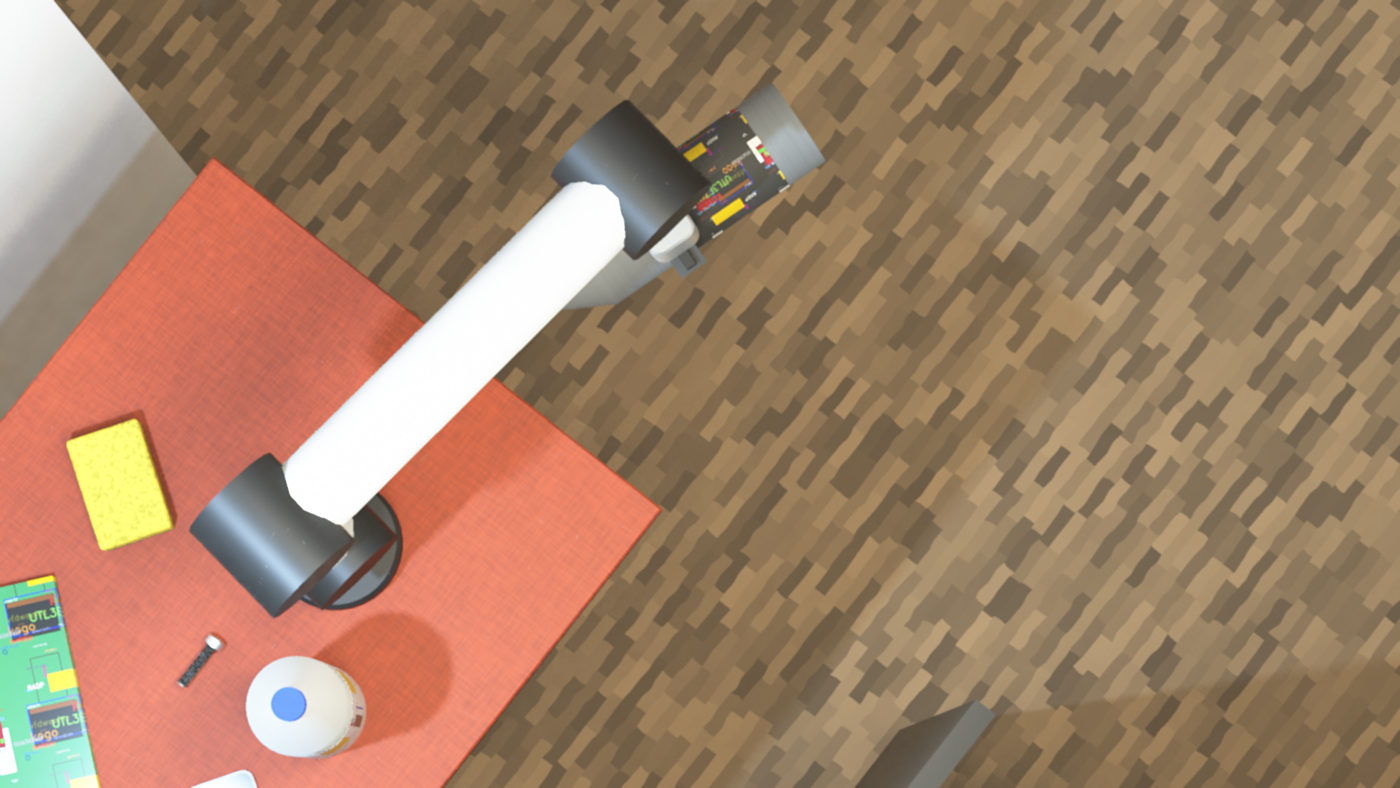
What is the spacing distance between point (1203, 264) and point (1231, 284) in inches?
1.55

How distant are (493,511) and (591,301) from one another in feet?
0.78

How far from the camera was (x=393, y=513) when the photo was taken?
416.3 cm

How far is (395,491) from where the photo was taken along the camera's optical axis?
419.7 centimetres

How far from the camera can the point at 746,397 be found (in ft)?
16.78

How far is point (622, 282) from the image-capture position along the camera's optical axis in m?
4.09

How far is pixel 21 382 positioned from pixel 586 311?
64.5cm

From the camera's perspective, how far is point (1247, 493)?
16.739 ft

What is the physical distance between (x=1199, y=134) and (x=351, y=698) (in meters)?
1.54

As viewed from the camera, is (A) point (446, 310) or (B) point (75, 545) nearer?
(A) point (446, 310)

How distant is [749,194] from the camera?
13.398 feet

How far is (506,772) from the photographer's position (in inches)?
199.81

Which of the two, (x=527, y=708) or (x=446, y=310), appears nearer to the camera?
(x=446, y=310)

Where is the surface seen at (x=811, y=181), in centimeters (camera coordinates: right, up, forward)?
(12.8, 24.4, 513.6)

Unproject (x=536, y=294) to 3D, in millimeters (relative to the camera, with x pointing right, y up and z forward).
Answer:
(-139, 84, 3794)

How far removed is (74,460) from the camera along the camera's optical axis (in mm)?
4168

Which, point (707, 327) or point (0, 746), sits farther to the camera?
point (707, 327)
